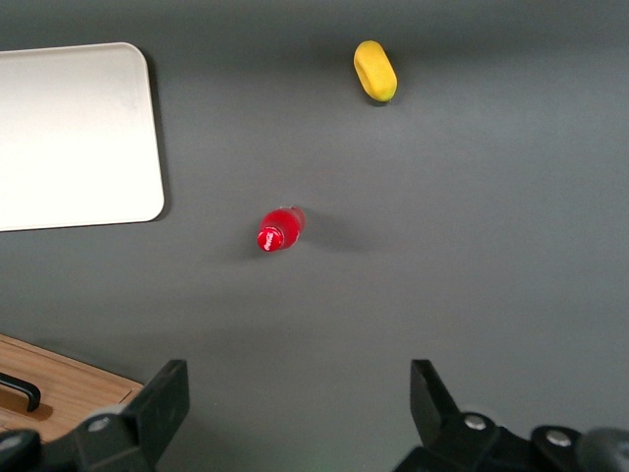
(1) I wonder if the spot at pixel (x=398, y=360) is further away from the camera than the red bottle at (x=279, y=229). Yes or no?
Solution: Yes.
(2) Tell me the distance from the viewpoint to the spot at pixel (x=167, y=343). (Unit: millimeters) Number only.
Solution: 638
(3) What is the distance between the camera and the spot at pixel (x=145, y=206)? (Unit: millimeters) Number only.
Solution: 604
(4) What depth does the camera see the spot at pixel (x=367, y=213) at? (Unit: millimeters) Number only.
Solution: 599
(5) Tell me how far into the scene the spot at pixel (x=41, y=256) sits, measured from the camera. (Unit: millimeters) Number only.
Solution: 618
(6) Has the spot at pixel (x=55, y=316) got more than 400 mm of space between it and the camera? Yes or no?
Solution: Yes.
